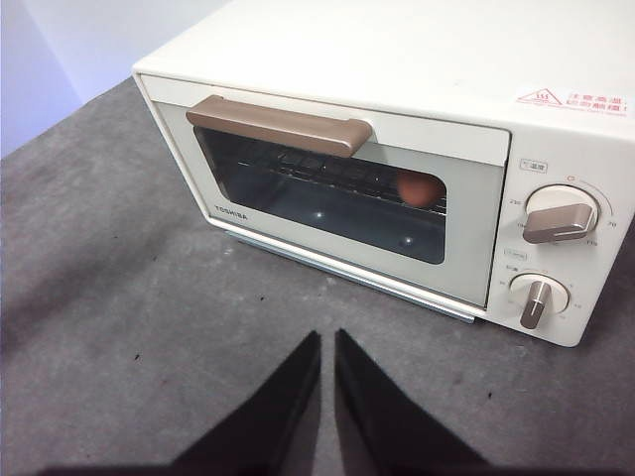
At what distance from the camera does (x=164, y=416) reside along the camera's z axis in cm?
35.9

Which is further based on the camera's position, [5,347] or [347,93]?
[5,347]

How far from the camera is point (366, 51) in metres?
0.303

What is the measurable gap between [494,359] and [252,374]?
7.63 inches

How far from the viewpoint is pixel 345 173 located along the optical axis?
1.640 ft

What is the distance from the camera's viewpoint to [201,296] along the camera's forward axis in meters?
0.441

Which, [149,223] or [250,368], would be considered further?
[149,223]

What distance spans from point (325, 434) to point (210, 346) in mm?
132

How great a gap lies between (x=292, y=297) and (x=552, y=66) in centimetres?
27.8

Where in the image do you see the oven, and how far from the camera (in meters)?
[398,148], 0.273 meters

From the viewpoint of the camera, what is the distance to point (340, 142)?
25.7 cm

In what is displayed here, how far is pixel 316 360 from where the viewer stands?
102 mm

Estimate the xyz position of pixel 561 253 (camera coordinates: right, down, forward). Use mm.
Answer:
(137, 10, 261)

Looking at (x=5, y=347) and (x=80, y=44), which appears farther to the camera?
(x=80, y=44)

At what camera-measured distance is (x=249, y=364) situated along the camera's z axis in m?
0.379

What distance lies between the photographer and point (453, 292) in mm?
345

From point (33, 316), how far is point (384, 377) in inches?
18.94

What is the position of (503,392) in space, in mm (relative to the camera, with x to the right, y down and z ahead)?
(130, 114, 329)
